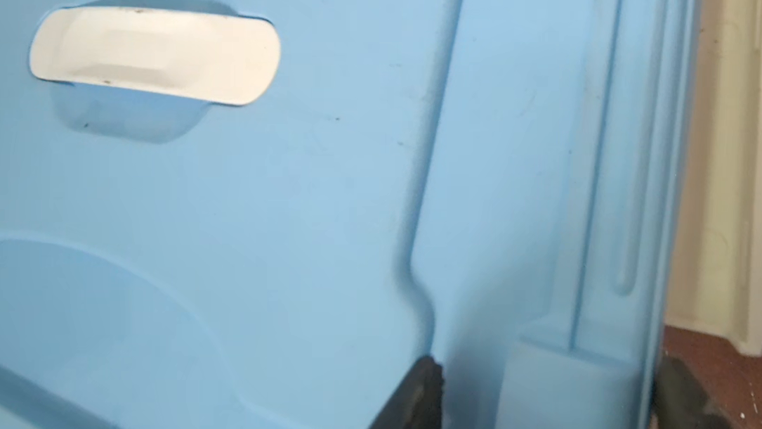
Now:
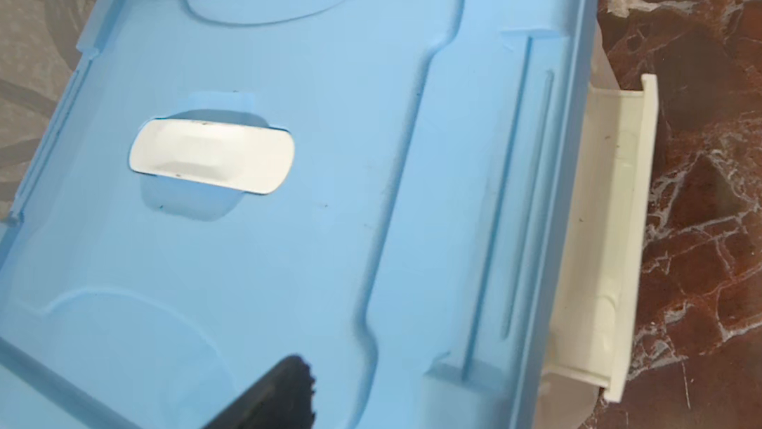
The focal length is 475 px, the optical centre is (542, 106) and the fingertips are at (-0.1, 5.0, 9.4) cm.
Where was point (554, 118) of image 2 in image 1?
out of view
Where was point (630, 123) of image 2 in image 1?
[731, 12]
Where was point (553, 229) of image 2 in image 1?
[682, 144]
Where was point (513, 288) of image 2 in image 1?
[636, 225]
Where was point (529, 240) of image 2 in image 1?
[653, 159]
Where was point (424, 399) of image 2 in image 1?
[516, 374]
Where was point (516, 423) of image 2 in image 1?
[647, 401]
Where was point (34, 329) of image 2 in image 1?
out of view
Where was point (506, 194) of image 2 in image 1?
[613, 97]
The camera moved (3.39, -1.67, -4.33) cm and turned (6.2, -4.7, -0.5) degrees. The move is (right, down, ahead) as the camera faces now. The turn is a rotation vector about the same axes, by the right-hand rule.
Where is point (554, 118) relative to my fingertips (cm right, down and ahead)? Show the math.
Match in image 1: out of view, so can't triangulate
Depth ≈ 14.5 cm
Right of the camera = (x - centre x) * depth / focal length = (554 - 542) * 14.5 / 475 = 0.4 cm
Down from the camera = (y - centre y) * depth / focal length = (118 - 106) * 14.5 / 475 = 0.4 cm
From the fingertips = (right, down, depth) - fingertips = (0.4, 0.4, 14.5) - (-0.1, 5.0, 9.4) = (0.5, -4.6, 5.1) cm
Would closing now pinch that exact spot? no
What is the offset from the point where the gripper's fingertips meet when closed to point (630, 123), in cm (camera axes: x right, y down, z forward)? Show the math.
Match in image 1: (731, 12)
Lens distortion: small
Corrected for the turn = (731, 12) rotated by (-6.2, 4.7, 0.5) degrees = (775, 64)
Parallax in x = 775 - 630 = 145 px
Pixels from centre = 775 - 542 = 233 px
Depth = (focal length * move right - pixels from centre * move ahead) / parallax = (475 * 3.39 - 233 * (-4.33)) / 145 = (1610.25 - (-1008.89)) / 145 = 2619.14 / 145 = 18.1 cm
Right of the camera = (x - centre x) * depth / focal length = (630 - 542) * 18.1 / 475 = 3.4 cm
Down from the camera = (y - centre y) * depth / focal length = (123 - 106) * 18.1 / 475 = 0.6 cm
From the fingertips = (right, down, depth) - fingertips = (3.4, 0.6, 18.1) - (-0.1, 5.0, 9.4) = (3.5, -4.4, 8.7) cm
Would closing now pinch that exact spot? no
